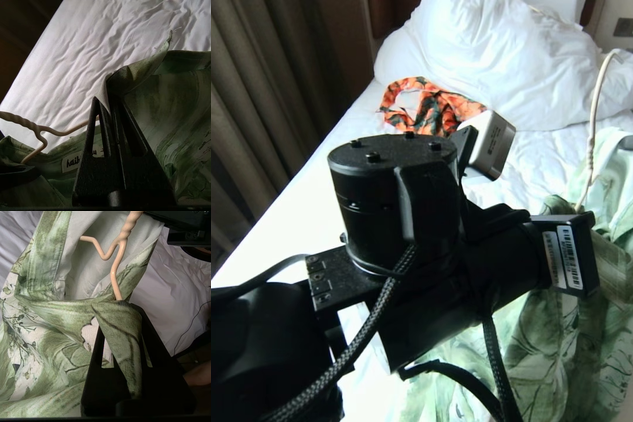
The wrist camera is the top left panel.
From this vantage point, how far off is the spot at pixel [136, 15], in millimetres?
Roughly 586 millimetres.
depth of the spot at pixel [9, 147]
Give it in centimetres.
Roughly 17 centimetres.
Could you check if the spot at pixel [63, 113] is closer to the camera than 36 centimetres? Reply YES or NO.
NO.
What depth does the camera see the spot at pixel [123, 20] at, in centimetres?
Roughly 61 centimetres.
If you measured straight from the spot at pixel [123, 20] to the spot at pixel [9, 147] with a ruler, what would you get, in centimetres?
Roughly 56 centimetres.
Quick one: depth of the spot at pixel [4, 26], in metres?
Roughly 1.34 metres.
